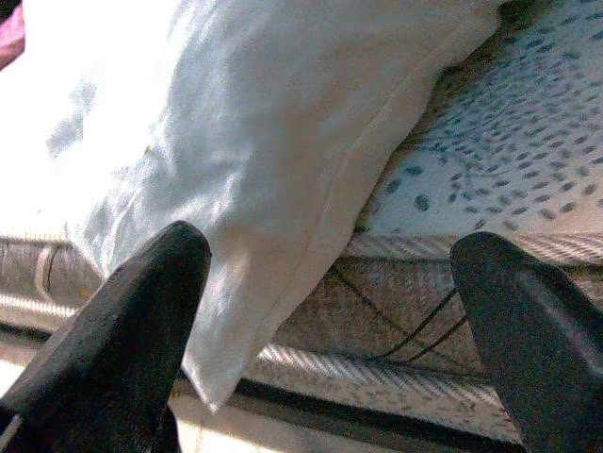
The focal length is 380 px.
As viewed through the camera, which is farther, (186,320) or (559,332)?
(186,320)

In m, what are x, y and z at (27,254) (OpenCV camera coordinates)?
(-0.219, 0.024, 0.309)

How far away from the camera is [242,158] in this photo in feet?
0.428

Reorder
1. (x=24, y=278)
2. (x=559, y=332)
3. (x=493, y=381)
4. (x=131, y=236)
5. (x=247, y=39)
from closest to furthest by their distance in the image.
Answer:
(x=559, y=332), (x=493, y=381), (x=247, y=39), (x=131, y=236), (x=24, y=278)

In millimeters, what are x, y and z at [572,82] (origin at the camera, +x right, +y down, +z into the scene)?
(116, -60, 164)

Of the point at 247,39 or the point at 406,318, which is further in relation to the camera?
the point at 406,318

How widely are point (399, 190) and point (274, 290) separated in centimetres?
6.9

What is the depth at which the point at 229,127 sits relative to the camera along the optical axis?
13.1 centimetres

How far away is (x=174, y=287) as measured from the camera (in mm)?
79

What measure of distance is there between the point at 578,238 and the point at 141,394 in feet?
0.436

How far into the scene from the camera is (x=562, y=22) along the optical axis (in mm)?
186

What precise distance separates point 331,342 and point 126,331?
0.136 metres

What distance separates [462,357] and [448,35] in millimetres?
130

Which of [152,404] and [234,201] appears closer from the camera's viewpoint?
[152,404]

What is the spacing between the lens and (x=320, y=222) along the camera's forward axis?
14.9cm

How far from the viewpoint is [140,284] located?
69mm

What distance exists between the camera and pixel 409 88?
0.159 m

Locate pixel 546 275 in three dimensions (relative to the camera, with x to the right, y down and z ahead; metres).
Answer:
(0.046, 0.010, 0.072)

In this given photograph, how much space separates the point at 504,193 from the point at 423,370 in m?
0.084

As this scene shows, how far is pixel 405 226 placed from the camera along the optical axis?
15.3cm

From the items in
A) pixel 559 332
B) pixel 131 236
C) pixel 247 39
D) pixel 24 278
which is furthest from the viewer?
pixel 24 278

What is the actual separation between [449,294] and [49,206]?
32.2 centimetres

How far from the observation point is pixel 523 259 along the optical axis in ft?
0.256
